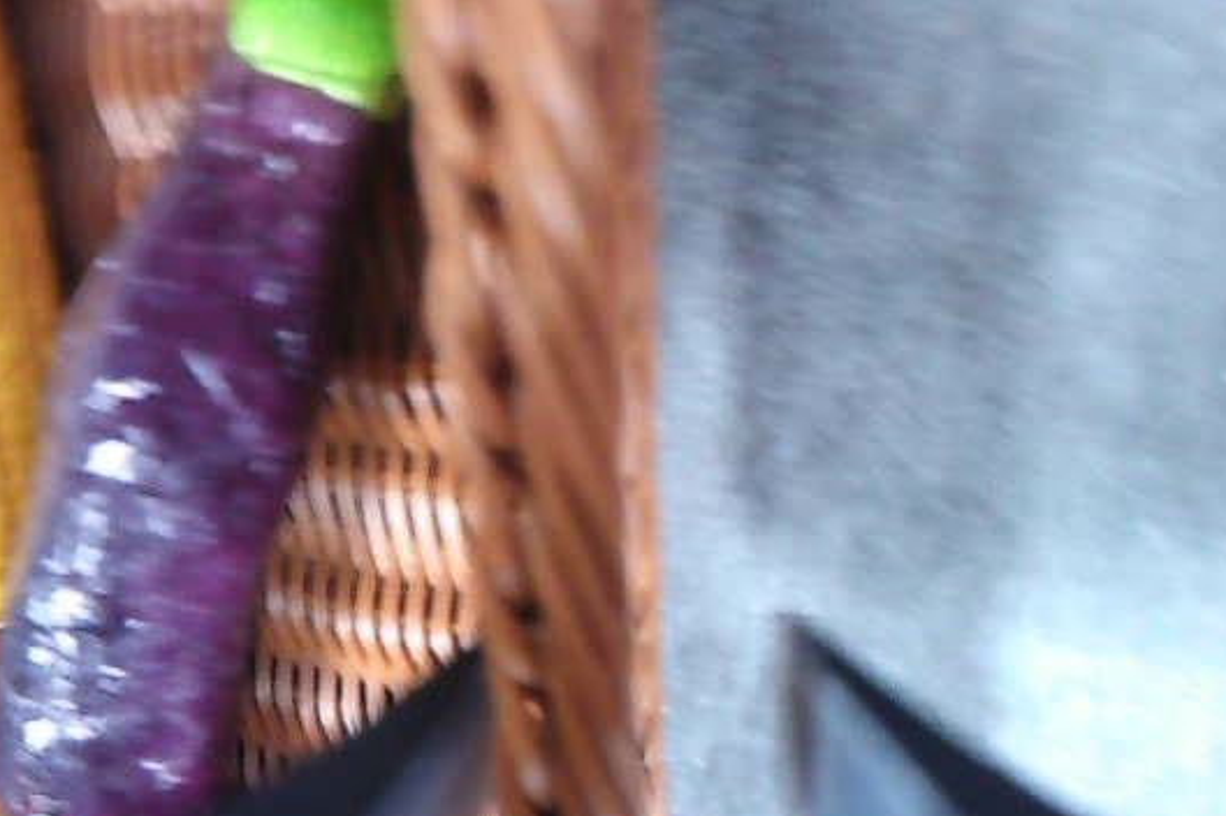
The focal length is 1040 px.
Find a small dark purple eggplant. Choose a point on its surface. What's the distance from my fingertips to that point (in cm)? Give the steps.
Where the fingertips would meet: pixel (671, 690), depth ≈ 12.3 cm
Small dark purple eggplant: pixel (170, 443), depth ≈ 12.7 cm
Ahead = object depth - fingertip depth = 12.7 - 12.3 = 0.4 cm
Right of the fingertips ≈ -6.1 cm
Down from the fingertips ≈ -2.9 cm
Distance = sqrt(ahead^2 + right^2 + down^2) = sqrt(0.4^2 + (-6.1)^2 + (-2.9)^2) = 6.8 cm
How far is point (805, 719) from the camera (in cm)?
10.8
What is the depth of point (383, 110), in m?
0.118
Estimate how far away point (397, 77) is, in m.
0.116
